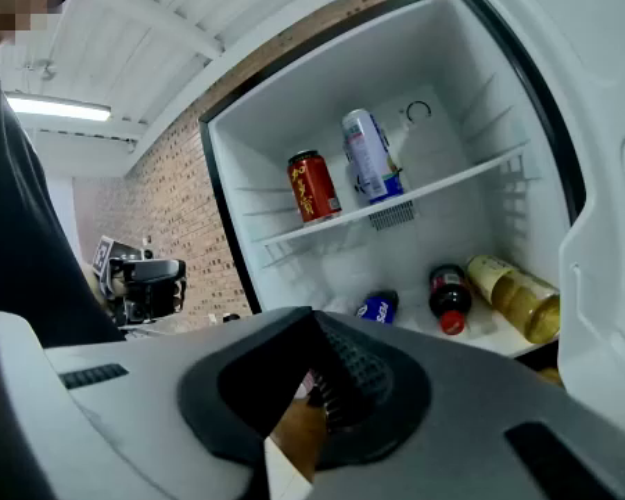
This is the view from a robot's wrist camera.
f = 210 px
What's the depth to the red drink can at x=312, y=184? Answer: Looks like 34.8 centimetres.
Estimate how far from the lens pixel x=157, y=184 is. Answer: 221.7 centimetres, roughly.
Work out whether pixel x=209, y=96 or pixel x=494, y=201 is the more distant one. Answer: Pixel x=209, y=96 sits farther back.
